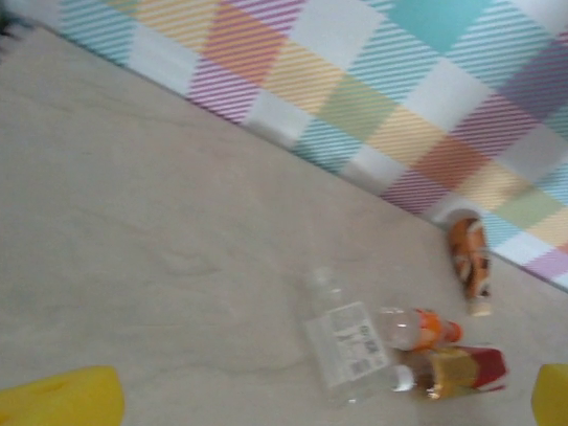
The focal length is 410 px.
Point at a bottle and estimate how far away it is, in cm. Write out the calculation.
Position in the image: (411, 329)
Edge pixels: (422, 309), (422, 349)
Apparent size = 349 − 309 = 40 px
True size ≈ 5.3 cm
Distance = focal length × true size ÷ apparent size = 410 × 5.3 ÷ 40 = 54.3 cm
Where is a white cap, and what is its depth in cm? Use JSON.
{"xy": [403, 374], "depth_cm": 51.0}
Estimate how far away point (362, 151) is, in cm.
64.6
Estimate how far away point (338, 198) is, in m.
0.66
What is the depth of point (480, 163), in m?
0.64
